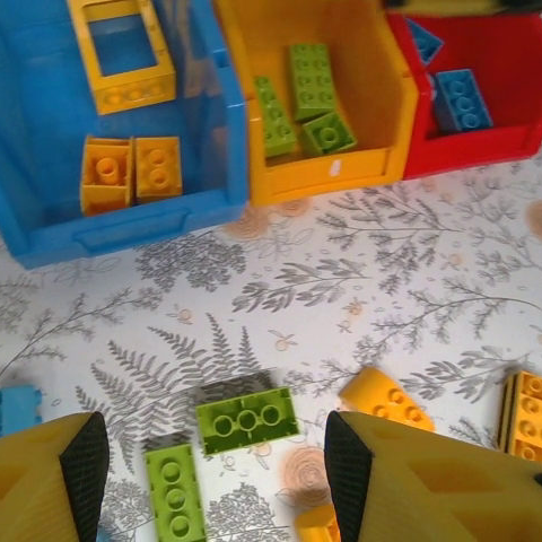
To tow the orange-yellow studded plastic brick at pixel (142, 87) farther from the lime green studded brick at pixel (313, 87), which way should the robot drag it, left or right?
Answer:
left
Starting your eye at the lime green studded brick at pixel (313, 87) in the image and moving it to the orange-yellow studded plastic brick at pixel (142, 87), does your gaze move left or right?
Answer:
left
